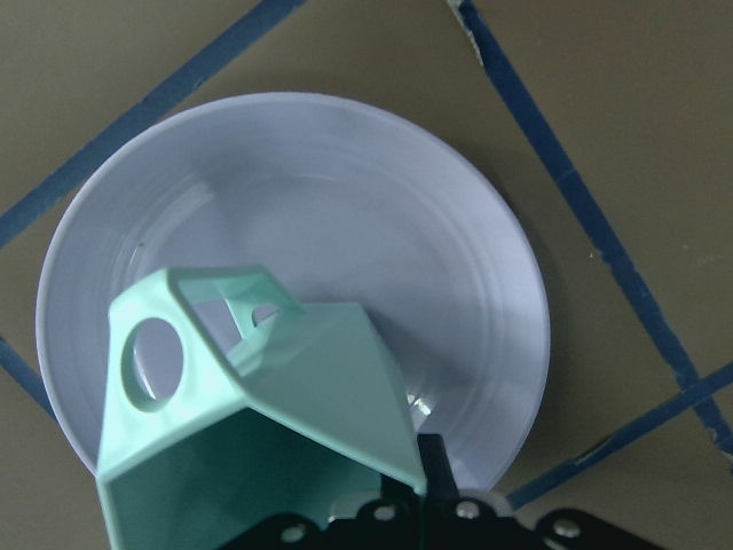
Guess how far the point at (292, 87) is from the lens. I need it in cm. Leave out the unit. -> 20.6
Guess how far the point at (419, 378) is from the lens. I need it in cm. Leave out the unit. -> 23.4
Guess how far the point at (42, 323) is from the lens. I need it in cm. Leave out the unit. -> 20.5
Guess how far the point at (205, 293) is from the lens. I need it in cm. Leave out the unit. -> 19.3
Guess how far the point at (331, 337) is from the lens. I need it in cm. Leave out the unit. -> 17.6
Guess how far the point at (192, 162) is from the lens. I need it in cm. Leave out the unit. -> 20.1
